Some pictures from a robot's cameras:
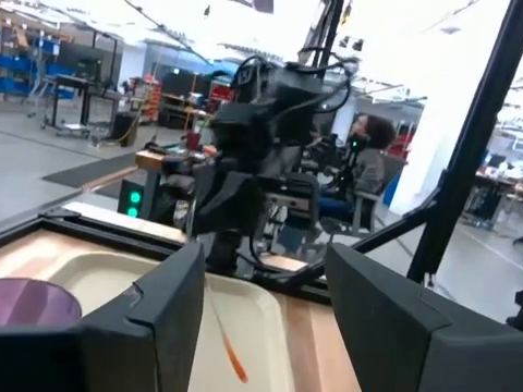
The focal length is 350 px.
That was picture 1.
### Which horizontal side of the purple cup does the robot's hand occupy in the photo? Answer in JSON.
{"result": "right"}

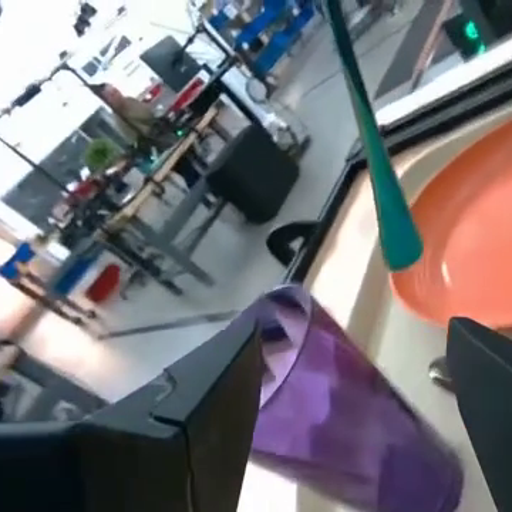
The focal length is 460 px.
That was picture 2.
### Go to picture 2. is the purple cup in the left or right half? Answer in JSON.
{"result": "right"}

